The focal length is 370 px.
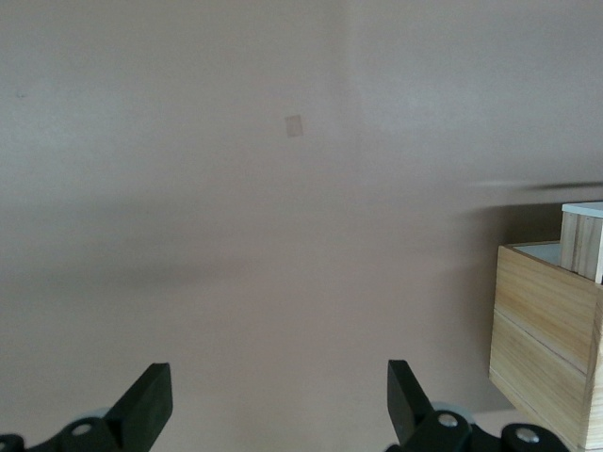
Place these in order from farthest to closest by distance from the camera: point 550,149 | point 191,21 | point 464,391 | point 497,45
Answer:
1. point 464,391
2. point 550,149
3. point 497,45
4. point 191,21

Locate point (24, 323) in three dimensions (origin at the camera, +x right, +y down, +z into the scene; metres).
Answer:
(-0.441, 0.147, 0.569)

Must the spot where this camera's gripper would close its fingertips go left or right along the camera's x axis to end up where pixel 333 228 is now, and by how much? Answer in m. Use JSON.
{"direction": "right", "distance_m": 0.055}

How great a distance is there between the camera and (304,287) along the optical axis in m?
0.593

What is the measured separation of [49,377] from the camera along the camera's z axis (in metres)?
0.593

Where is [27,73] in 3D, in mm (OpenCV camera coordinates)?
(-375, -212, 491)

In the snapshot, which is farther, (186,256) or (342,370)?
(342,370)

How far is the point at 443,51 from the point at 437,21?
0.041m

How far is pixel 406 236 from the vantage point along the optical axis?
588mm

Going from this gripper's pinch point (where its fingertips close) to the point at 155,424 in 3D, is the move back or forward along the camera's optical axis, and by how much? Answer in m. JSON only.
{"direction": "back", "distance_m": 0.029}

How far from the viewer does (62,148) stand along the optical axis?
1.691ft

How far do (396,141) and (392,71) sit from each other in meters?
0.101

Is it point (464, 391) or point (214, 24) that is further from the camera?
point (464, 391)

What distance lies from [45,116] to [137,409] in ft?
1.763

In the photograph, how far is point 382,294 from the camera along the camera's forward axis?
1.992 feet

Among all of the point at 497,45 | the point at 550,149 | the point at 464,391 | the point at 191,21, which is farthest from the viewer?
the point at 464,391

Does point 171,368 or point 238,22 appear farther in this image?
point 171,368

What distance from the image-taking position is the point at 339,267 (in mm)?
590

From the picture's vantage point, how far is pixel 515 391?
0.582 m

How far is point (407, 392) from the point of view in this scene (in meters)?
0.122

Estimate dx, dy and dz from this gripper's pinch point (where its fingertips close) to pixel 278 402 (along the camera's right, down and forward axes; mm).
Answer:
(-36, 241, 475)

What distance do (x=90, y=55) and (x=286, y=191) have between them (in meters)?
0.325

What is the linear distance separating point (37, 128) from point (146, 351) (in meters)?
0.372

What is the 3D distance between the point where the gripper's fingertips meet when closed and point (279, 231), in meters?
0.410

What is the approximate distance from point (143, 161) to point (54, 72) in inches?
6.37

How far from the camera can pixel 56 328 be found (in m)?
0.575

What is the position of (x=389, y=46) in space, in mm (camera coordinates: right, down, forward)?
(122, -263, 520)
